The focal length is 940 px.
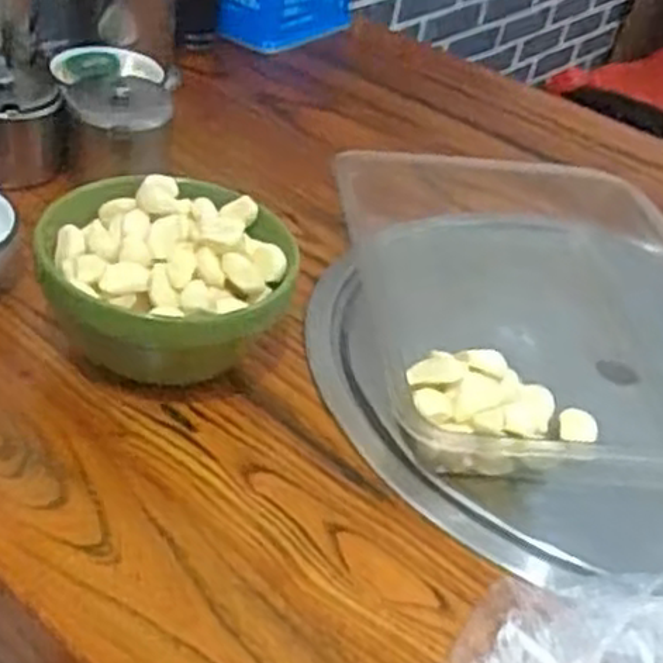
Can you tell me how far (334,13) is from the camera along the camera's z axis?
106.7 centimetres

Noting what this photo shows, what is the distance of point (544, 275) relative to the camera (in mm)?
727

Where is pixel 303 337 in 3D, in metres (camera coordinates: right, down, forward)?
(-0.021, 0.005, 0.632)

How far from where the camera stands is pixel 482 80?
1.013m

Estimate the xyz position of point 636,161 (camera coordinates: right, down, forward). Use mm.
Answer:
(283, -160, 961)

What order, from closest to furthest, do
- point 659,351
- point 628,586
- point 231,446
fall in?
point 628,586, point 231,446, point 659,351

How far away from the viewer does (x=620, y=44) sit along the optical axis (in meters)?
2.317

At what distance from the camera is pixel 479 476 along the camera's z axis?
1.820 ft

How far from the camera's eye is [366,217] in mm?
774

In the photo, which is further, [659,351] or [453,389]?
[659,351]

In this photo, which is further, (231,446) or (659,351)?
(659,351)

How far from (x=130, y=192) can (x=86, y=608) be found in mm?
264

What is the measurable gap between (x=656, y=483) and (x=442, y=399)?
0.134 m

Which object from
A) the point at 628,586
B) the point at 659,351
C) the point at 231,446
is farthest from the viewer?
the point at 659,351

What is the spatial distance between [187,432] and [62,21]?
54.9cm

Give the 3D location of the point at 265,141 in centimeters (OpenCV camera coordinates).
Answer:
(-6.2, -16.9, 85.1)

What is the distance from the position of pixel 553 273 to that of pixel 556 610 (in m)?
0.332

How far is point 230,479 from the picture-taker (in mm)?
512

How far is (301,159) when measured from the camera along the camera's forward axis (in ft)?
2.730

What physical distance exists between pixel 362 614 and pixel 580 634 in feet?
0.320

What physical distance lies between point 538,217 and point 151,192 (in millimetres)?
337

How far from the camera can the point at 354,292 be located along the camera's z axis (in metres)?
0.687
